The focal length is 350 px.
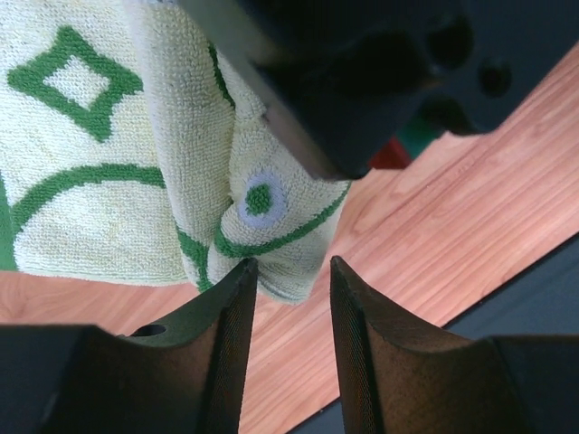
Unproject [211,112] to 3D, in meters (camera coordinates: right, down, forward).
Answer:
(-0.028, -0.035, 0.117)

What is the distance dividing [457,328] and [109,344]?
0.607ft

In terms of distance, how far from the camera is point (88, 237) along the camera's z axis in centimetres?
14.8

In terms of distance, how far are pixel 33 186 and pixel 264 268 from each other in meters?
0.099

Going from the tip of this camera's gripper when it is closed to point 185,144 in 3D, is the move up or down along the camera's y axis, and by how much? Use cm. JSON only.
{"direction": "up", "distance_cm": 4.6}

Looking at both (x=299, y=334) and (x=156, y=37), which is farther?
(x=299, y=334)

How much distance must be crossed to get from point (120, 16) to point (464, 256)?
0.561 feet

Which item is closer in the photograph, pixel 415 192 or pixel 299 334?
pixel 415 192

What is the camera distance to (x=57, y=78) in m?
0.125

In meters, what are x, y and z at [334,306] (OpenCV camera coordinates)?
(0.014, 0.032, 0.132)

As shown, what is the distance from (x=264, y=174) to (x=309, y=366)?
0.427 feet

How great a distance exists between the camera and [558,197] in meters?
0.153

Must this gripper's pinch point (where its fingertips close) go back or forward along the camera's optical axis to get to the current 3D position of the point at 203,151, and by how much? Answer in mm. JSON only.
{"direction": "back", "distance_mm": 26}

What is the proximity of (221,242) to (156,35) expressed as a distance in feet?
0.237

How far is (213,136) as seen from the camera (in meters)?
0.122

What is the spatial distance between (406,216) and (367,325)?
0.295ft

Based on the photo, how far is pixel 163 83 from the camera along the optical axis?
0.109m

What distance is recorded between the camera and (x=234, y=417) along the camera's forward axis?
0.099m

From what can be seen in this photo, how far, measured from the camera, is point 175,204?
0.437 ft

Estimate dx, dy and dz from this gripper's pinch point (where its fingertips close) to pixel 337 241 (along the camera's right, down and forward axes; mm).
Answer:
(21, -10, 17)

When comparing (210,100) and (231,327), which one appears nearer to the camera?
(231,327)

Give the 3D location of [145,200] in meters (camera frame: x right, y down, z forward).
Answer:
(-0.062, -0.008, 0.145)

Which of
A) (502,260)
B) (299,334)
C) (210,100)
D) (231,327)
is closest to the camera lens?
(231,327)

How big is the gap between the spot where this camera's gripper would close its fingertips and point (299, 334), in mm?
60

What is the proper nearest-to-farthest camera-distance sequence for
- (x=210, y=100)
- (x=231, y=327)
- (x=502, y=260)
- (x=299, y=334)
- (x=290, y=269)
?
1. (x=231, y=327)
2. (x=210, y=100)
3. (x=290, y=269)
4. (x=502, y=260)
5. (x=299, y=334)

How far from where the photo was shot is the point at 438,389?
4.6 cm

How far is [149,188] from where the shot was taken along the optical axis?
0.143 meters
